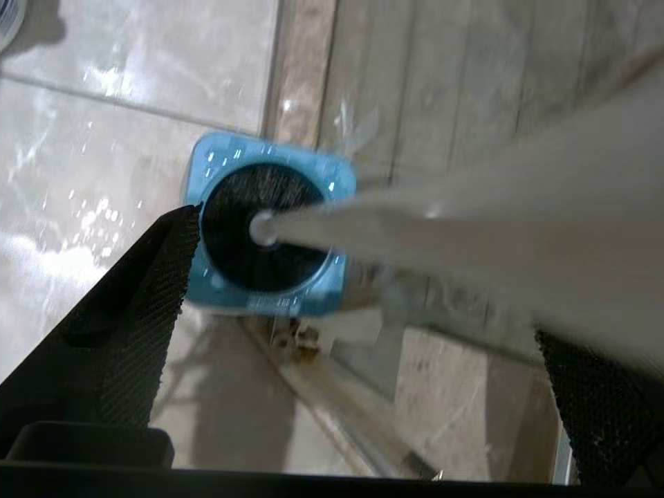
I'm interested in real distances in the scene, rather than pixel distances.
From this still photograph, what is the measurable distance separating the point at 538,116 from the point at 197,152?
44.5 centimetres

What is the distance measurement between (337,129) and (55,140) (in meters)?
0.240

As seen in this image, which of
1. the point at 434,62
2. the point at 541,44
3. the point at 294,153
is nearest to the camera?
the point at 294,153

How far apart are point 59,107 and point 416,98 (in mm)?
341

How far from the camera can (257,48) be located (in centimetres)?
43.0

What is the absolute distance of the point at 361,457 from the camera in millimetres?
434

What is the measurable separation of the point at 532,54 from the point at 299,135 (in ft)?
1.049

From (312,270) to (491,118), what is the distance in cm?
34.5

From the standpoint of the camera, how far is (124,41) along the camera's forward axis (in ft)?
1.260

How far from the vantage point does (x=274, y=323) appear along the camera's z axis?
1.275ft

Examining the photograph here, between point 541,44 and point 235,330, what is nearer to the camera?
point 235,330

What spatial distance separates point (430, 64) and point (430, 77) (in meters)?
0.014

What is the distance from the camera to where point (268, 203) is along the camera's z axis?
0.885ft

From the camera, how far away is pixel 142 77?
39.1 centimetres

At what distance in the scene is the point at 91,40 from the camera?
0.374 metres

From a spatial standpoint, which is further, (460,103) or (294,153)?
(460,103)

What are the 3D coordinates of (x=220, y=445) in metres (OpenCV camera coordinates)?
(-0.110, 0.194, 0.431)

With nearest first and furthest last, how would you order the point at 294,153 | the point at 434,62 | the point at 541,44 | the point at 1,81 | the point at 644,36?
the point at 294,153, the point at 1,81, the point at 434,62, the point at 541,44, the point at 644,36

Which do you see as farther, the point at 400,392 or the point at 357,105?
the point at 357,105

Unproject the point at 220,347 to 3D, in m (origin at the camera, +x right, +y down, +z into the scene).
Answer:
(-0.109, 0.096, 0.428)

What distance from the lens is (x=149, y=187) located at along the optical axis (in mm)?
396

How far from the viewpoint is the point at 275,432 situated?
0.451 meters

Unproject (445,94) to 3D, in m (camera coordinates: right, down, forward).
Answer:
(0.123, -0.168, 0.487)
